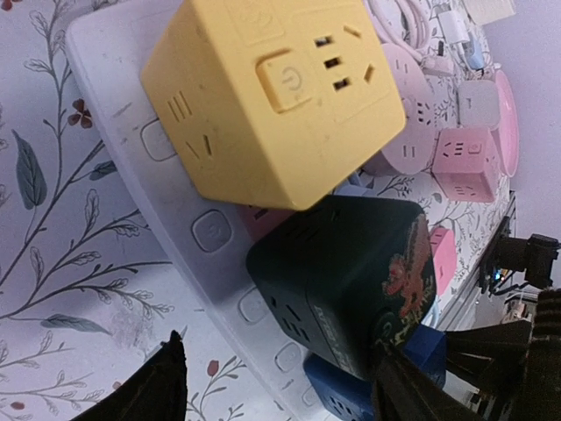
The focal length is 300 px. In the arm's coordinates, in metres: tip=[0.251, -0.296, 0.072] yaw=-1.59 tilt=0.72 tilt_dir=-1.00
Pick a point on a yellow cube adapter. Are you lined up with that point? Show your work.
Yellow cube adapter: pixel (273, 96)
Going straight down, the gripper lands at: (227, 319)
Gap right in the image ≈ -0.016 m (measured in the arm's xy plane; from this camera angle, the point appears right of the landing spot)
Gap up in the image ≈ 0.078 m
Image right, in the arm's axes = (cos(yaw), sin(yaw)) = (cos(-1.59), sin(-1.59)) = (-0.019, -1.000)
Image up, in the arm's axes = (-sin(yaw), cos(yaw)) = (1.000, -0.019)
Move = gap right · image right + gap up · image up = -0.016 · (-0.019, -1.000) + 0.078 · (1.000, -0.019) = (0.078, 0.015) m
New position = tip + move = (0.251, -0.296) + (0.078, 0.015) = (0.329, -0.281) m
Length of the move = √(0.078² + 0.015²) = 0.079 m
Lined up (within 0.02 m)? 0.079 ≥ 0.02, so no
